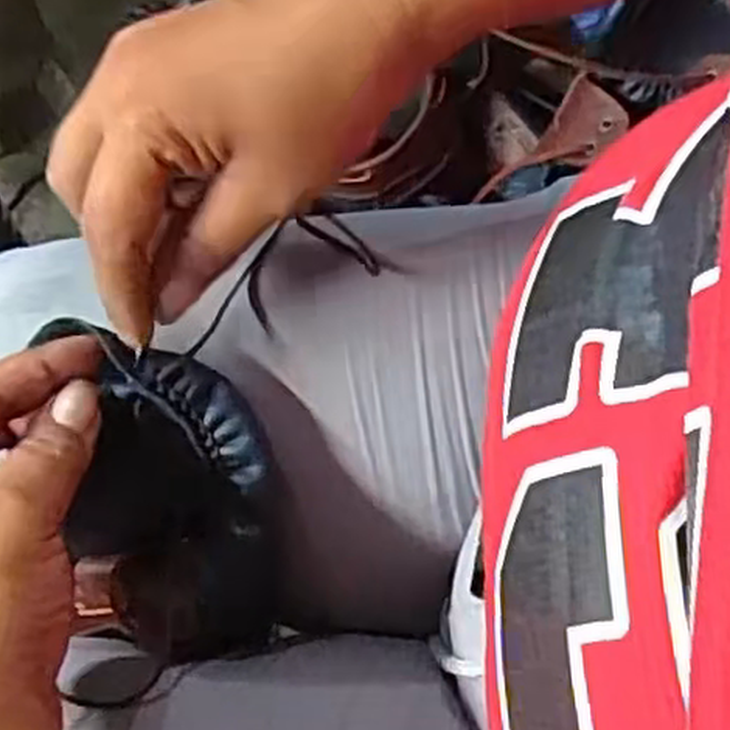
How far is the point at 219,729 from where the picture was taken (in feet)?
1.043

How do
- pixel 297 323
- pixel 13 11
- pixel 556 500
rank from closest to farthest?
pixel 556 500
pixel 297 323
pixel 13 11

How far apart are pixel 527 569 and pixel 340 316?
0.137 metres

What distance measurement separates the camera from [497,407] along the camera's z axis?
0.901ft

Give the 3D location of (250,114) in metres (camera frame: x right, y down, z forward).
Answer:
(-0.032, -0.069, 0.277)

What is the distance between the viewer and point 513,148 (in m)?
0.668

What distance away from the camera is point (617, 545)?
0.220 m

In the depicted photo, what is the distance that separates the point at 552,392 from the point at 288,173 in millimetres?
99

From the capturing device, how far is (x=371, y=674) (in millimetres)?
345

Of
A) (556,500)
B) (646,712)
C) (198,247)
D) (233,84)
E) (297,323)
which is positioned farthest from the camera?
(297,323)

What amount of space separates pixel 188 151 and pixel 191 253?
36 mm

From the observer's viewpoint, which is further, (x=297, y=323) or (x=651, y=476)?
(x=297, y=323)

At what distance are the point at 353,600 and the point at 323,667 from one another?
51mm

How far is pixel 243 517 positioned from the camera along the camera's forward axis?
327 mm

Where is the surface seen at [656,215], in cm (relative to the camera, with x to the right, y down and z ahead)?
(7.1, -3.7, 25.0)

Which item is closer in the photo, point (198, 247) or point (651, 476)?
point (651, 476)

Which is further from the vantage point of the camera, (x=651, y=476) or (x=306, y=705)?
(x=306, y=705)

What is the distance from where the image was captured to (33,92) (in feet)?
3.021

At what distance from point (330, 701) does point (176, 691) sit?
51mm

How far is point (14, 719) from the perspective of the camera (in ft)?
0.762

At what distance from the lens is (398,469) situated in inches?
13.57

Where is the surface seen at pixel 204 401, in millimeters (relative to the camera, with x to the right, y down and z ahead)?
(-52, 12, 322)

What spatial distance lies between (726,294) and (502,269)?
17.4 cm
